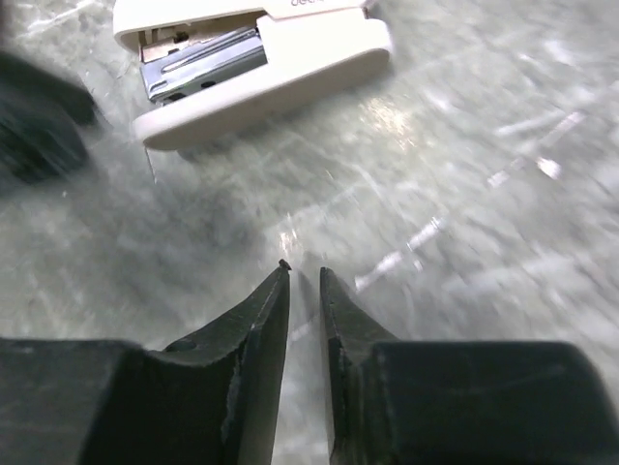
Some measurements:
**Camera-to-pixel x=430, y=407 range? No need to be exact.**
3 cm

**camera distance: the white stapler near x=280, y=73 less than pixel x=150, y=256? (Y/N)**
Y

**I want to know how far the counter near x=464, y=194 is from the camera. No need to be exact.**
15 cm

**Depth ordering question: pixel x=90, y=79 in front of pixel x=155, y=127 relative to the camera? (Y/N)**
N

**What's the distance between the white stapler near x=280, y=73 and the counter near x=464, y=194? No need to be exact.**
8 cm

